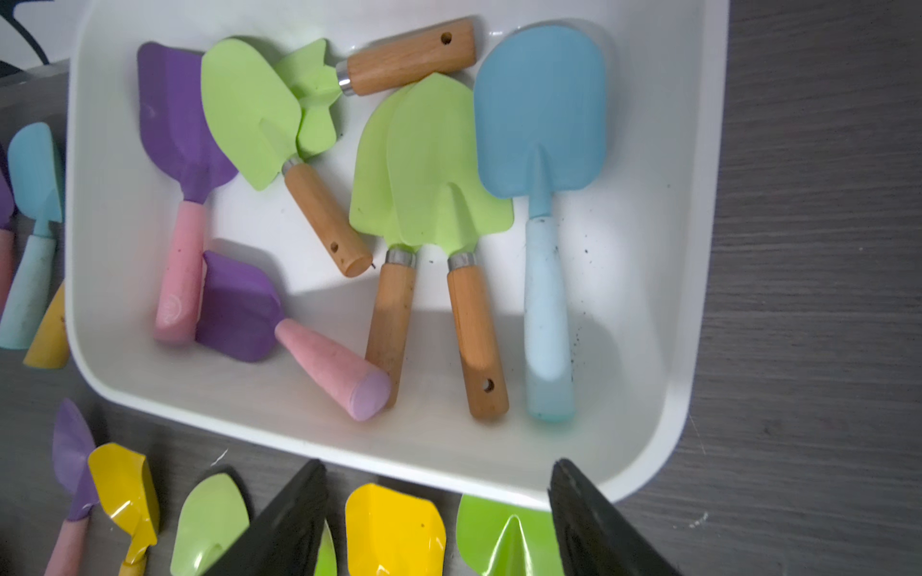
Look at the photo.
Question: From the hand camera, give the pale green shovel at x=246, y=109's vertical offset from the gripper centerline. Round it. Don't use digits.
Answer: up nine centimetres

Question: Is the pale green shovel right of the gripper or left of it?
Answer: left

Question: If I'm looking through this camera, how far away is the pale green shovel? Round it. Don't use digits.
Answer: twenty-two centimetres

